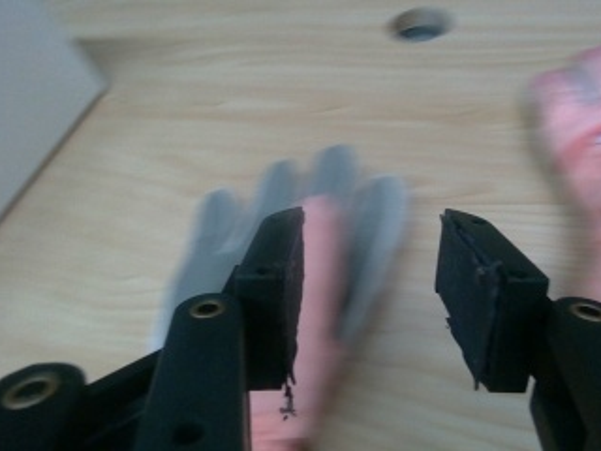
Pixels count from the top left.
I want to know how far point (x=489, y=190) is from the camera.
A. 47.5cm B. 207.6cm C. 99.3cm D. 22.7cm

D

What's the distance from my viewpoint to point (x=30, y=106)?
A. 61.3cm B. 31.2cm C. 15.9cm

B

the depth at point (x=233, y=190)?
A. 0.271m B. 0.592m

A

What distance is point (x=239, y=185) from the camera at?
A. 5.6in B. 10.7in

B

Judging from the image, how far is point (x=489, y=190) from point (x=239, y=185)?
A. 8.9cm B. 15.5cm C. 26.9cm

B

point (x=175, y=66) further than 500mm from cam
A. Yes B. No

B

